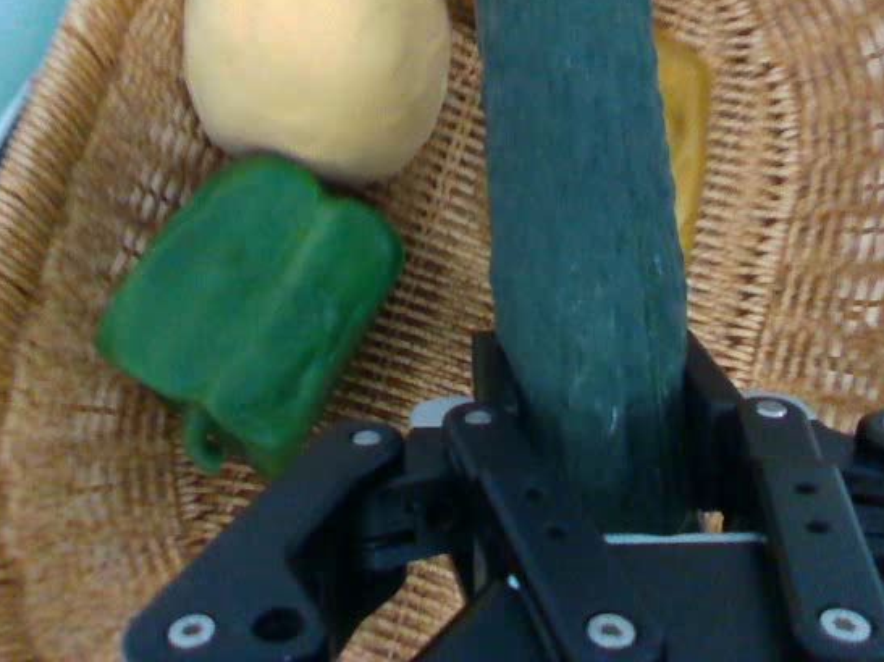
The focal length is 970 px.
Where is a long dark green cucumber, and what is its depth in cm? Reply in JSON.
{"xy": [580, 180], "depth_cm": 16.5}
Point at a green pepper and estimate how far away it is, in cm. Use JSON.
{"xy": [259, 305], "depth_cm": 26.1}
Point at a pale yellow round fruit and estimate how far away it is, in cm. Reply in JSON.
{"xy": [312, 42], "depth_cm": 26.5}
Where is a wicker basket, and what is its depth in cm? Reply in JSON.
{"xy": [37, 420], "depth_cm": 28.1}
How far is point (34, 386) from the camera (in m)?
0.279
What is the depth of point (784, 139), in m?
0.332
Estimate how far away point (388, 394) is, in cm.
31.7
